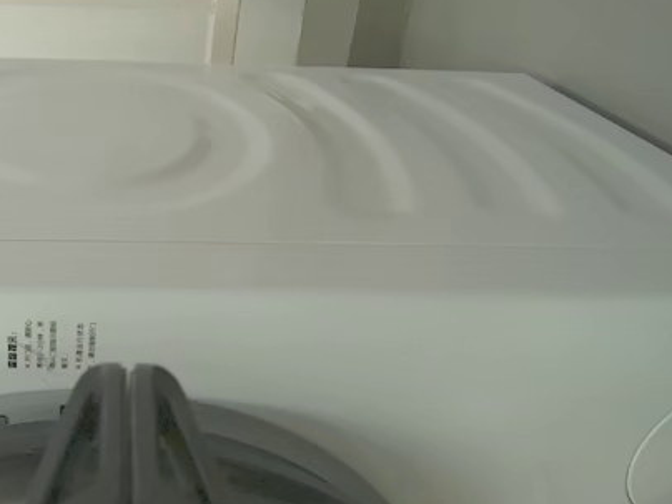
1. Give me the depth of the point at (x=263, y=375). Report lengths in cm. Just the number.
40.2
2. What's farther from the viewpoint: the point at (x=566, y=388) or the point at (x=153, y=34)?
point at (x=153, y=34)
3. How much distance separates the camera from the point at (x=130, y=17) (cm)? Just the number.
106.3
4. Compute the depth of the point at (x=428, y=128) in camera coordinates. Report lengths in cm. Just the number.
60.2
